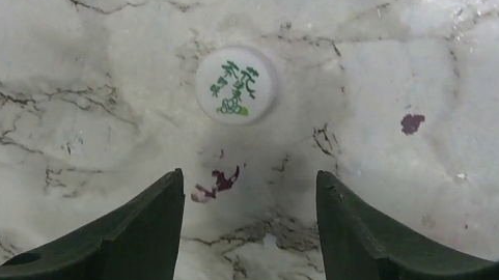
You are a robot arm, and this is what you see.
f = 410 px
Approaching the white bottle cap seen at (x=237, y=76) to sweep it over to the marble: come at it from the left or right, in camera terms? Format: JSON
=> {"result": "left"}
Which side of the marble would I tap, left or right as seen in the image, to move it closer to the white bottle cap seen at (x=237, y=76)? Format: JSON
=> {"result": "right"}
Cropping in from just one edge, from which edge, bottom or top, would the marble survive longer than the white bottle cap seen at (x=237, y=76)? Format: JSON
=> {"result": "bottom"}
